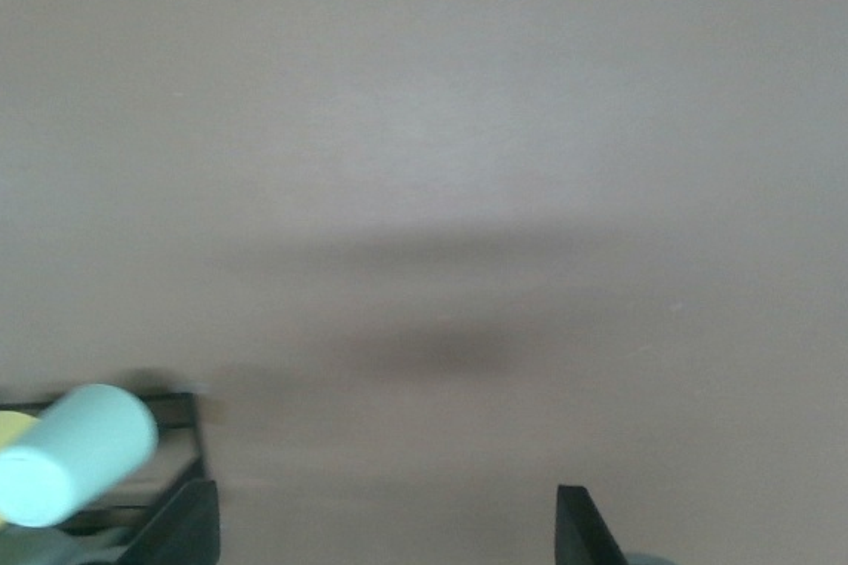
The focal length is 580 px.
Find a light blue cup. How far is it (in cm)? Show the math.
Position in the image: (95, 435)
Endpoints: (40, 417), (97, 496)
Size in the image = √((97 - 40)² + (496 - 417)²) = 97 px
Physical size ≈ 6.5 cm
Depth = focal length · physical size / size in the image = 580 · 6.5 / 97 = 38.9 cm
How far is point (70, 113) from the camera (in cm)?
46.8
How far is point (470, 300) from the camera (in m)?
0.489
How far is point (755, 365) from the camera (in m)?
0.494
